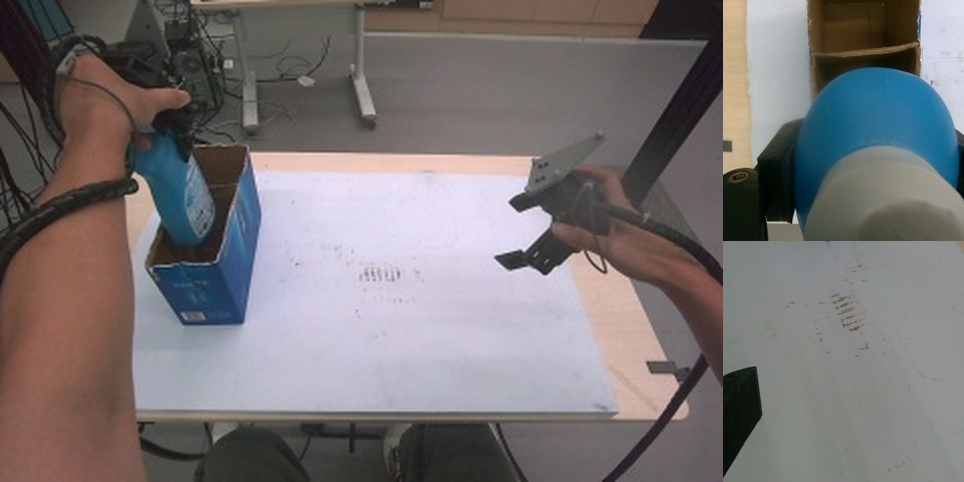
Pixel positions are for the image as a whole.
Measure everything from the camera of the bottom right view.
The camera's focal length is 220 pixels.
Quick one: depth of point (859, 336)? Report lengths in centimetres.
32.9 centimetres.
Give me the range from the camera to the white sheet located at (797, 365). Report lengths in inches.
12.0 inches.
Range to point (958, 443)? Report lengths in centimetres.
28.9 centimetres.
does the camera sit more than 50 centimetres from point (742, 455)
No.
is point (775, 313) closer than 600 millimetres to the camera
Yes.
